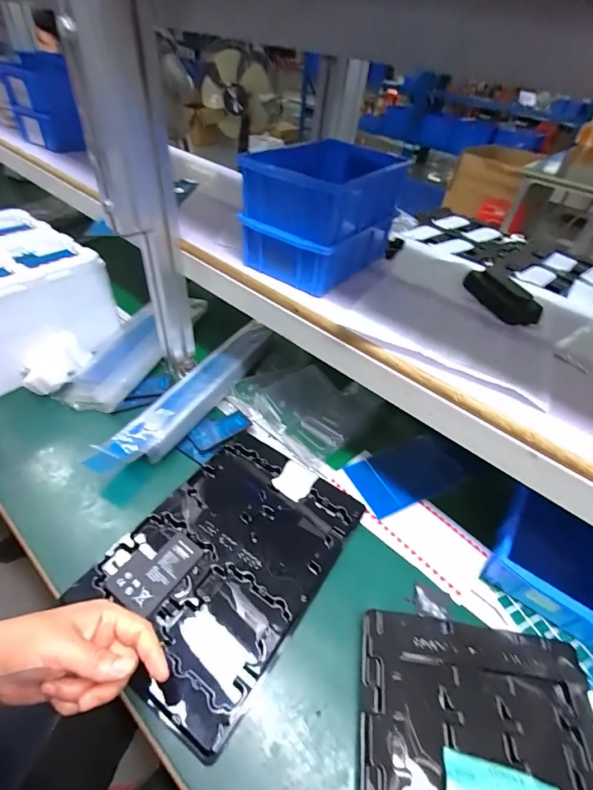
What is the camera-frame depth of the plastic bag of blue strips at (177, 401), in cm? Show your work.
Opposite edges: (100, 474), (271, 333)
Real size across the line of sight ~ 35.6 cm
Size in pixels = sqrt((271 - 100)**2 + (474 - 333)**2) = 222 px
Focal length ~ 370 px
Depth = focal length * real size / size in pixels = 370 * 35.6 / 222 = 59.3 cm
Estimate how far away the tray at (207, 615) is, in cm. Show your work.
Opposite edges: (285, 458), (140, 698)
Real size across the line of sight ~ 32.8 cm
Size in pixels = sqrt((285 - 140)**2 + (698 - 458)**2) = 280 px
Depth = focal length * real size / size in pixels = 370 * 32.8 / 280 = 43.3 cm
